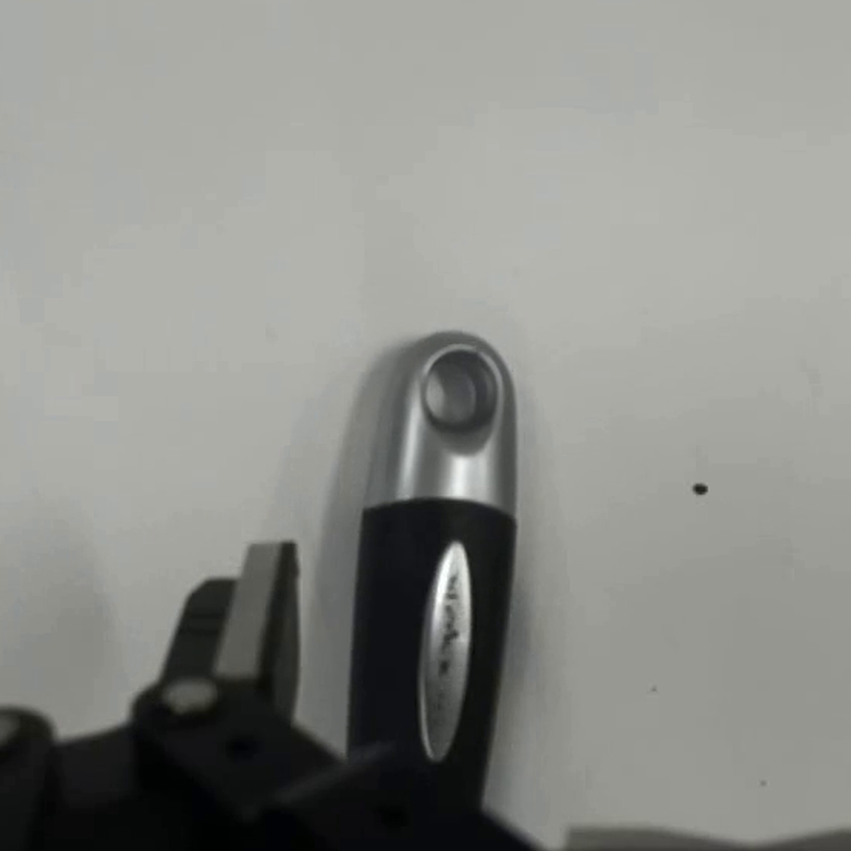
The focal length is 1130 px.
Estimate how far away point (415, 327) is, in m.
0.23
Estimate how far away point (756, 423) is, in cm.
24.2
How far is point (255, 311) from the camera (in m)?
0.22
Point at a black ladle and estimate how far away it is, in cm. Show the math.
Position in the image: (401, 564)
Endpoints: (357, 558), (513, 573)
Span in pixels = √((513 - 357)² + (573 - 558)²) = 157 px
Physical span ≈ 2.9 cm
Depth = focal length × physical span / span in pixels = 1130 × 2.9 / 157 = 20.9 cm
